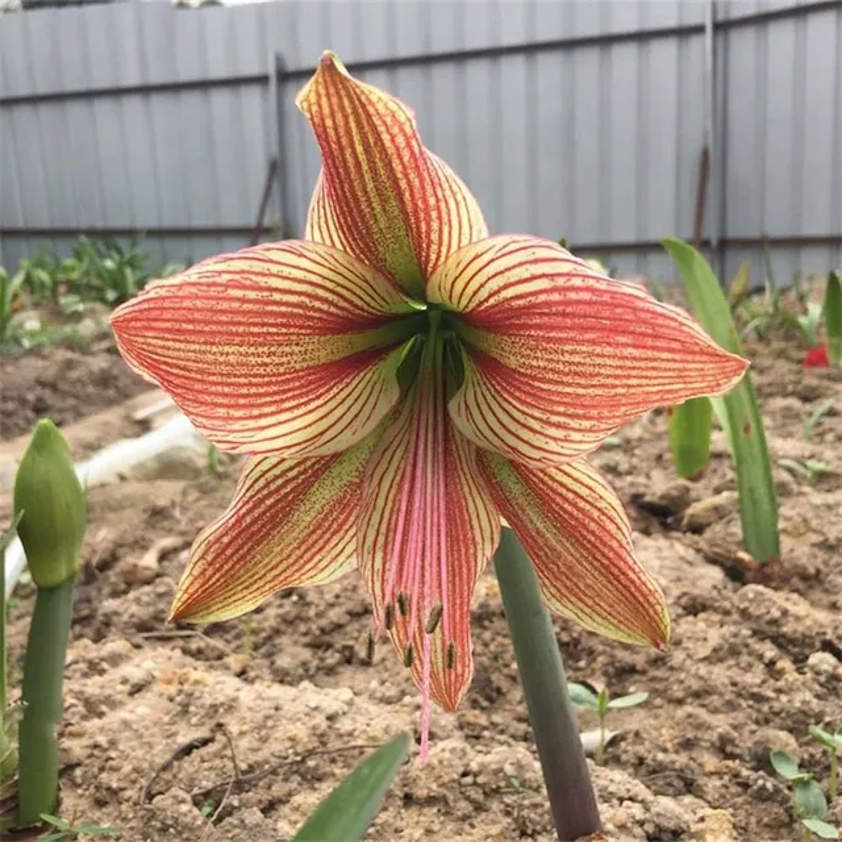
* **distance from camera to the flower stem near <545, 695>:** 32.2 centimetres
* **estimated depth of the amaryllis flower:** 32.9 centimetres
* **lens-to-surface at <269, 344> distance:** 31.0 centimetres
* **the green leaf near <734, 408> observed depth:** 50.7 centimetres
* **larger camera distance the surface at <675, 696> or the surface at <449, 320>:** the surface at <675, 696>
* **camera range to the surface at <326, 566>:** 33.4 centimetres
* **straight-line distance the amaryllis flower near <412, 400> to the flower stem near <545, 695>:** 7.5 centimetres
